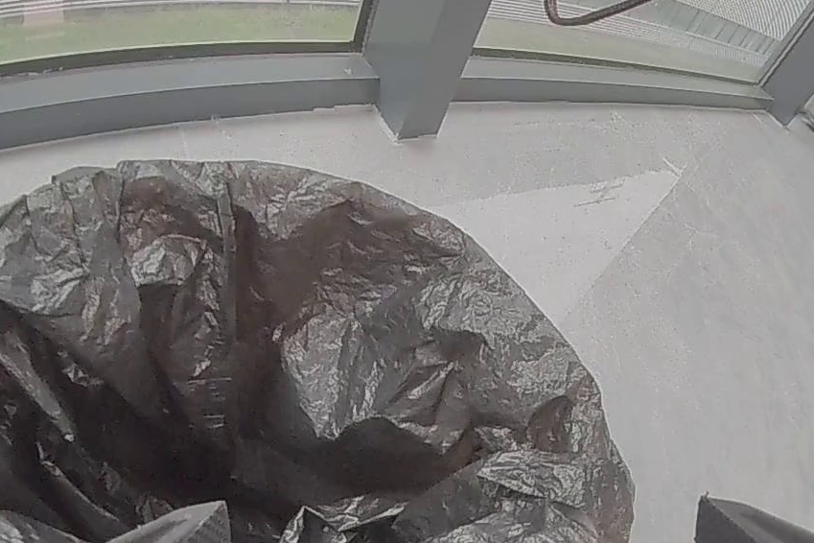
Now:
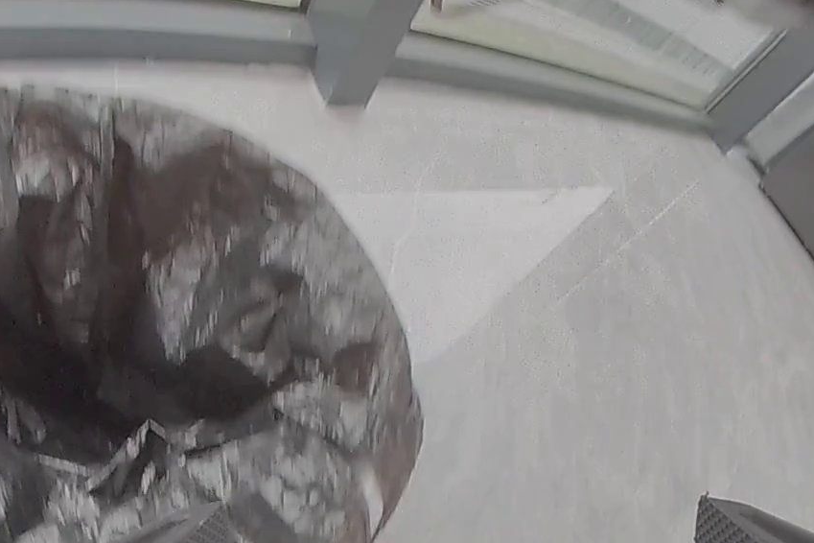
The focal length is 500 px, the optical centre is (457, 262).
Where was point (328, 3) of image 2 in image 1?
[384, 35]
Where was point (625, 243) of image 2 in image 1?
[711, 233]
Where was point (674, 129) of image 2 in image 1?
[733, 108]
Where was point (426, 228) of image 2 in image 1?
[519, 250]
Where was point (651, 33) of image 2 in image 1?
[688, 16]
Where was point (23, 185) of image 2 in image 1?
[139, 277]
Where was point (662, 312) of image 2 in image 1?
[759, 299]
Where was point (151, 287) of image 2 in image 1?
[288, 363]
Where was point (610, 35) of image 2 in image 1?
[658, 24]
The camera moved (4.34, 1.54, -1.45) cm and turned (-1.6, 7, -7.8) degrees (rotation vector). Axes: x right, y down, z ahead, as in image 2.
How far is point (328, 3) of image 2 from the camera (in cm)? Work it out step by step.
In image 1: (384, 35)
Lens distortion: too large to triangulate
Depth ≈ 60.0 cm
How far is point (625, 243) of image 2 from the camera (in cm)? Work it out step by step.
In image 1: (711, 233)
Lens distortion: too large to triangulate
Depth ≈ 90.4 cm
